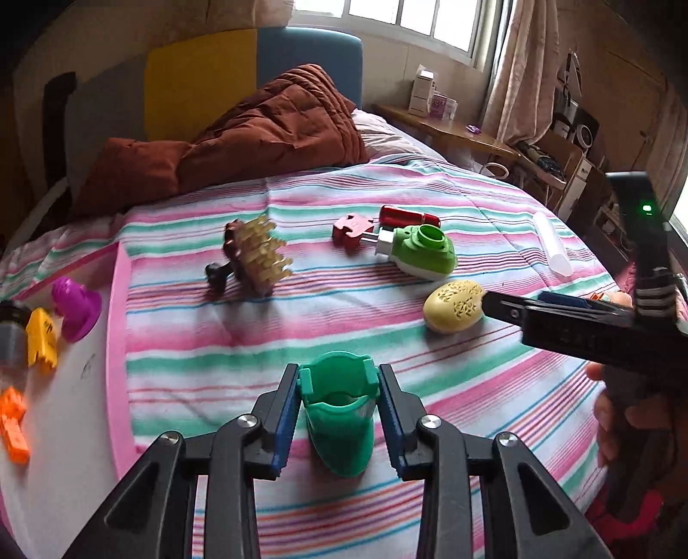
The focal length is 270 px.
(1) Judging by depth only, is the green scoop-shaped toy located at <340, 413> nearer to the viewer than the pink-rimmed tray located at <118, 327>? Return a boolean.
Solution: true
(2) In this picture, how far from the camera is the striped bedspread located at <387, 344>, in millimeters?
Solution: about 192 mm
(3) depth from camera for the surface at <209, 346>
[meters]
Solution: about 0.169 m
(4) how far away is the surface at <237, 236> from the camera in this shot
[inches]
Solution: about 6.7 in
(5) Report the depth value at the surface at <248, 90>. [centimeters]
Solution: about 60.3 cm
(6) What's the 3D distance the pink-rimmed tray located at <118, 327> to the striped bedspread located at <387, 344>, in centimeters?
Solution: about 20.5 cm
